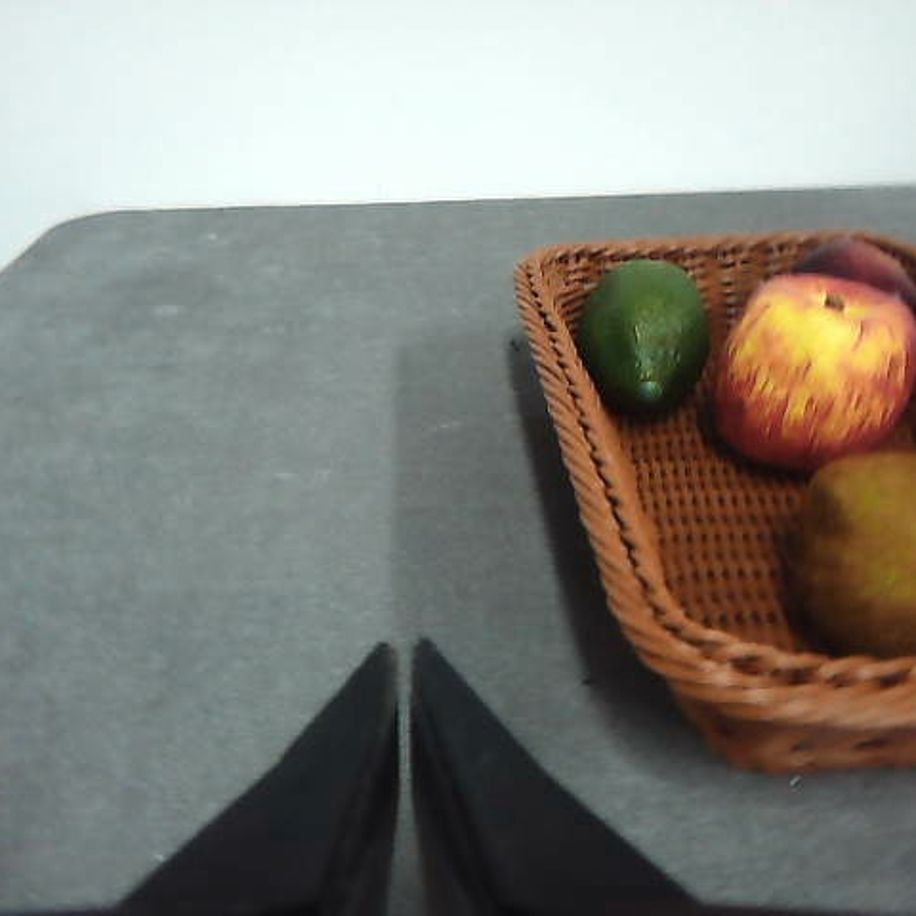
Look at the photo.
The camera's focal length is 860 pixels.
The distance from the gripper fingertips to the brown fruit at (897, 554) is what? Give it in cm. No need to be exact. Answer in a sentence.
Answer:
The gap between the jaw tips and the brown fruit at (897, 554) is about 18 centimeters.
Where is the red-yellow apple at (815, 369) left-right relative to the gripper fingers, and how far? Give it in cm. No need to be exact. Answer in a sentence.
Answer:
The sideways correction needed to align the end effector with the red-yellow apple at (815, 369) is 14 centimeters to the right.
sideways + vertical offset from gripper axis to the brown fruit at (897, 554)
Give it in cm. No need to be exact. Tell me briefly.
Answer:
Go 13 centimeters to the right and 4 centimeters down.
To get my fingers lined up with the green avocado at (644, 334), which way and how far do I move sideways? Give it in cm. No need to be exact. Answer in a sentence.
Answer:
Relative to the jaws, the side-to-side position of the green avocado at (644, 334) is 10 centimeters to the right.
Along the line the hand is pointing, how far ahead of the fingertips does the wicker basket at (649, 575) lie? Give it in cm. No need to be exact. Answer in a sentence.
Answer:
The remaining forward travel before the fingers are even with the wicker basket at (649, 575) is 9 centimeters.
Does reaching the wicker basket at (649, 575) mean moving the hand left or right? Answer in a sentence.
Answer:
To reach the wicker basket at (649, 575), the hand has to go right.
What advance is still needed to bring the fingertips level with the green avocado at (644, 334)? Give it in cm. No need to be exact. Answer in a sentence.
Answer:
The approach-axis offset between the TCP and the green avocado at (644, 334) is 25 centimeters.
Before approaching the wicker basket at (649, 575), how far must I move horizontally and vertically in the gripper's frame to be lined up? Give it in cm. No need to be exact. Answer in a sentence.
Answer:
Move the gripper 6 centimeters to the right and 4 centimeters down.
